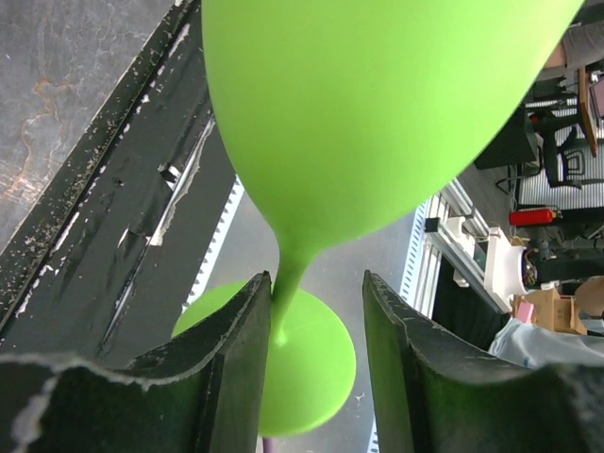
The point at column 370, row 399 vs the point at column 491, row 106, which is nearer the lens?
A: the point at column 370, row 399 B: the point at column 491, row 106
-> B: the point at column 491, row 106
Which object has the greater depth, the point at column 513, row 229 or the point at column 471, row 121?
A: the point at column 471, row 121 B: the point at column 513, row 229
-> B: the point at column 513, row 229
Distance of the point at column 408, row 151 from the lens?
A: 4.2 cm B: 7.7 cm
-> B: 7.7 cm
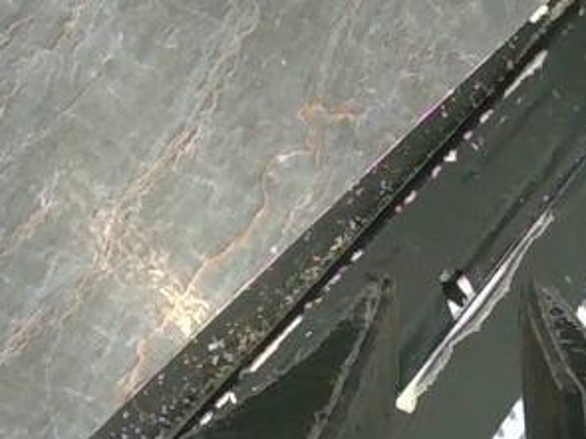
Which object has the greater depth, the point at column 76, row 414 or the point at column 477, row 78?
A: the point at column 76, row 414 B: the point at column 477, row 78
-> B: the point at column 477, row 78
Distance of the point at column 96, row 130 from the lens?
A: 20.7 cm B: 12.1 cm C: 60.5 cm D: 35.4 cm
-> D: 35.4 cm
